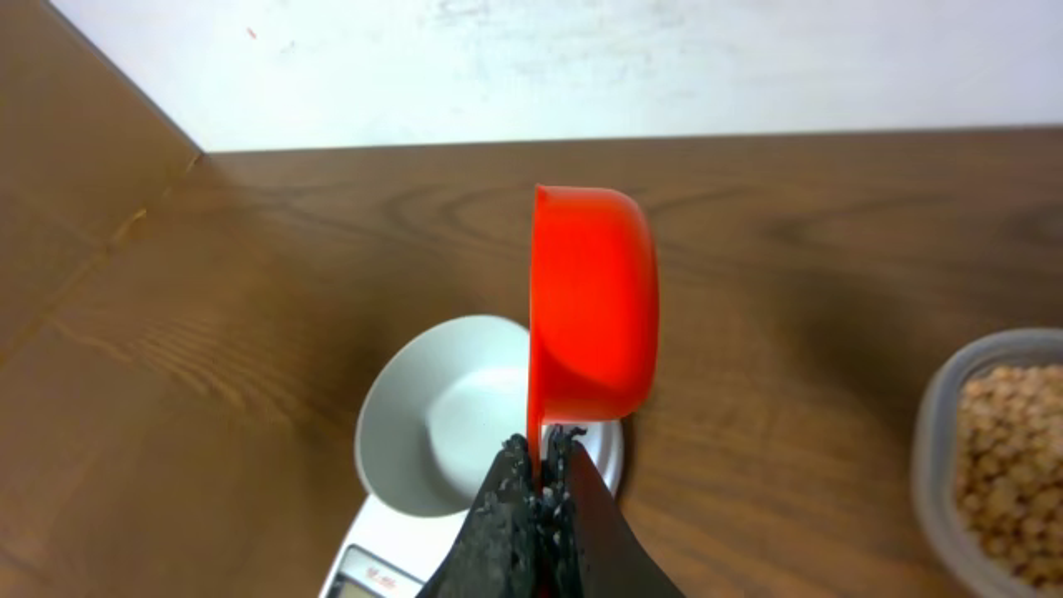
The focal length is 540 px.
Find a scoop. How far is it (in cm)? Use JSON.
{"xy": [592, 326], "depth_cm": 9.1}
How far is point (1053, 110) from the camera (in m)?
0.35
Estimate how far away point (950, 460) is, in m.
0.21
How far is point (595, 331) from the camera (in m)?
0.09
